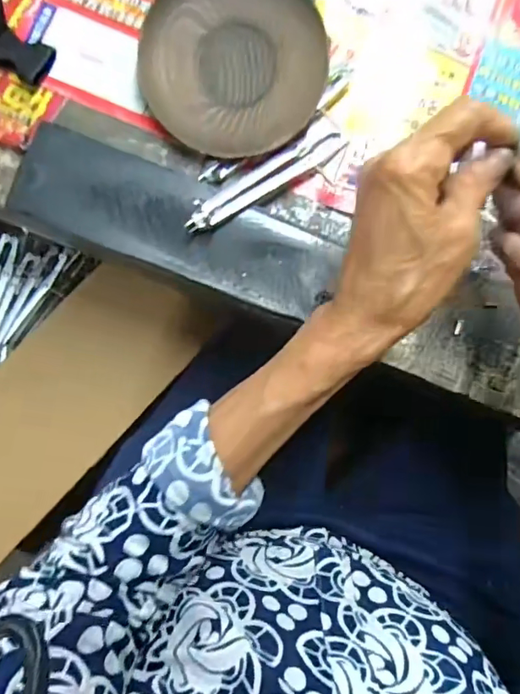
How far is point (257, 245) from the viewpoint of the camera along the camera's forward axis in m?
0.313

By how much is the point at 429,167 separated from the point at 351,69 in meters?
0.177

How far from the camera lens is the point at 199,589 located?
0.898ft

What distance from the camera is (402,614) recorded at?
28.1 cm

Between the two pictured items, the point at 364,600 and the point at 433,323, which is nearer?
the point at 364,600

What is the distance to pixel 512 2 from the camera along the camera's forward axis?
0.359 m

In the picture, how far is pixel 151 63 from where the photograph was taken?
32.1cm

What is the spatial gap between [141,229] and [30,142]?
8.9 cm

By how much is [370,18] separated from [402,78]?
1.97 inches

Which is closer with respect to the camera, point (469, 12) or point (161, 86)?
point (161, 86)

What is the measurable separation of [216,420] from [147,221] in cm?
13.7

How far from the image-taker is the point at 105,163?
316mm

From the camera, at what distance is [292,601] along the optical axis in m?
0.280

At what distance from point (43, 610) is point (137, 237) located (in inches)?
7.88

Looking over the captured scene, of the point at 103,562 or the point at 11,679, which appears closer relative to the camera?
the point at 11,679

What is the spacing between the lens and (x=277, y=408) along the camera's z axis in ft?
0.773

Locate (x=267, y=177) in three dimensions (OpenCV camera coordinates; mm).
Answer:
(5, -106, 318)

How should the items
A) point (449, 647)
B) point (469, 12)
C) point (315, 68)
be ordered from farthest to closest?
point (469, 12)
point (315, 68)
point (449, 647)

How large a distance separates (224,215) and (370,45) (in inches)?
6.56

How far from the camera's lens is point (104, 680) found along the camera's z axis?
8.08 inches

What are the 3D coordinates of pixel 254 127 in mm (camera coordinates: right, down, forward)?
(-4, -139, 321)

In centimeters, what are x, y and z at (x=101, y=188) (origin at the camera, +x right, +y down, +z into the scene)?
(-9.6, -9.6, 31.0)

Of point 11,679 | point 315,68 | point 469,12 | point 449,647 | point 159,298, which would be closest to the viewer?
point 11,679
